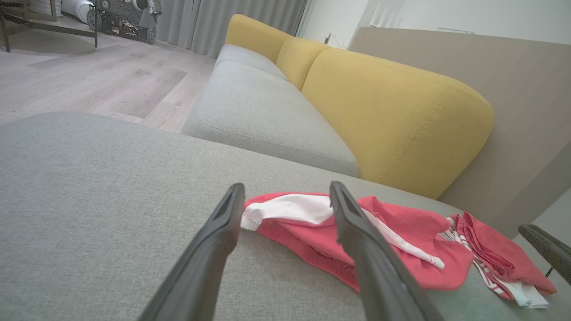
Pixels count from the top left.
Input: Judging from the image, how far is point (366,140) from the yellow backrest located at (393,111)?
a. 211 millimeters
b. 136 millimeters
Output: b. 136 millimeters
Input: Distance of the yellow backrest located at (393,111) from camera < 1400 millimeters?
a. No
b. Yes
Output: b. Yes
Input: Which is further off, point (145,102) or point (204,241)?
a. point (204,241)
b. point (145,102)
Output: b. point (145,102)
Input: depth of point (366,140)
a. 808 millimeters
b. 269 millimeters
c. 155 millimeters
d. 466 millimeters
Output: a. 808 millimeters
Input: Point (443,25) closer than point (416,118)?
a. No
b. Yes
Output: a. No
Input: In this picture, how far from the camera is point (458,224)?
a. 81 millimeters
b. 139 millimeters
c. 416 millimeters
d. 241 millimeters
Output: c. 416 millimeters
